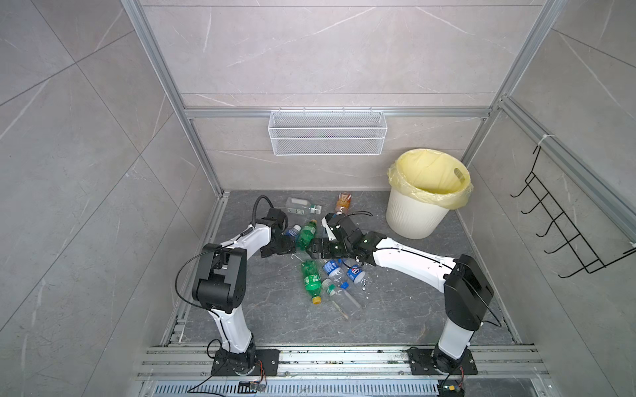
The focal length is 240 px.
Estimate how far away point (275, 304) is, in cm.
86.6
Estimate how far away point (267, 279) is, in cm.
93.0
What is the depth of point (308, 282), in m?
0.861
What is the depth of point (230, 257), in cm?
50.8
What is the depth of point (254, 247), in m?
0.622
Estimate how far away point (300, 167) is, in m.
1.157
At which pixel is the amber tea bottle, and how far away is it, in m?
(344, 199), 1.122 m
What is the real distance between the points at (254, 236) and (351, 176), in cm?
70.5
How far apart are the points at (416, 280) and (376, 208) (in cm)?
37.5
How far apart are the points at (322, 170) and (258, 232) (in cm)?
61.0
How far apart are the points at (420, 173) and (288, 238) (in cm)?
63.0
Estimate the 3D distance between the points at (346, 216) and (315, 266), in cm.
34.3
